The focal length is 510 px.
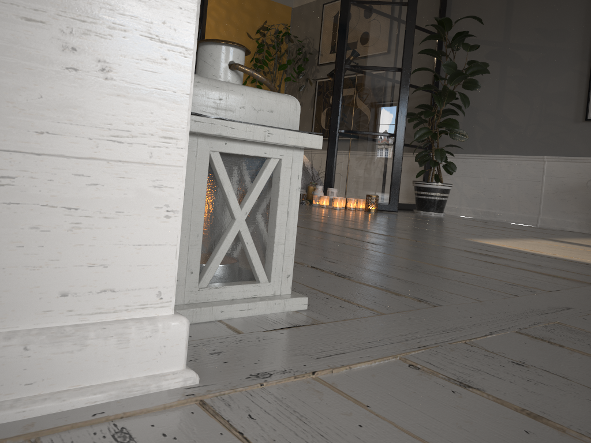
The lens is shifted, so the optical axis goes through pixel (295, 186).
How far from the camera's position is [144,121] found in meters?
0.54

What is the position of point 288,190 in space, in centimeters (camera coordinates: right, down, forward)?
(-1, 1, 92)

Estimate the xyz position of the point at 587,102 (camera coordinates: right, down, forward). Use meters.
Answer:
(2.31, -0.67, 4.04)

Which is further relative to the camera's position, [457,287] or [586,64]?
[586,64]

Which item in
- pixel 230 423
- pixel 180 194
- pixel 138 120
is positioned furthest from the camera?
pixel 180 194

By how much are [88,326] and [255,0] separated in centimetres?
694

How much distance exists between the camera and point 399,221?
3.46 metres

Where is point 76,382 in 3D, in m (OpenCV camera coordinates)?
(-0.22, 0.19, 0.50)

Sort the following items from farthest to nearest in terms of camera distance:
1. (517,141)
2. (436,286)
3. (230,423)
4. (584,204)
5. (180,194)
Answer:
(517,141) > (584,204) > (436,286) > (180,194) > (230,423)

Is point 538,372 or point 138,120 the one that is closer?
point 138,120

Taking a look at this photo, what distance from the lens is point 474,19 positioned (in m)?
4.93

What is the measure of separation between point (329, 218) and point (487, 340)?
7.61 ft

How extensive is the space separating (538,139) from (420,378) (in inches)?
166

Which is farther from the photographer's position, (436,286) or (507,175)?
(507,175)

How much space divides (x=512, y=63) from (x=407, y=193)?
152 cm

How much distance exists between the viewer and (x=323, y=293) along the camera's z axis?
1.09 metres

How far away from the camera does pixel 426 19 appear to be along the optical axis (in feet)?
16.6

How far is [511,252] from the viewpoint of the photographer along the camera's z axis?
7.15ft

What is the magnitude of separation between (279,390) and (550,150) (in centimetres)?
432

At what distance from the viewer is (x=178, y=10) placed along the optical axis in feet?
1.81

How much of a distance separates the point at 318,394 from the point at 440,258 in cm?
131

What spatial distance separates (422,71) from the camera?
5066 mm

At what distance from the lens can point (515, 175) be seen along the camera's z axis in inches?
178
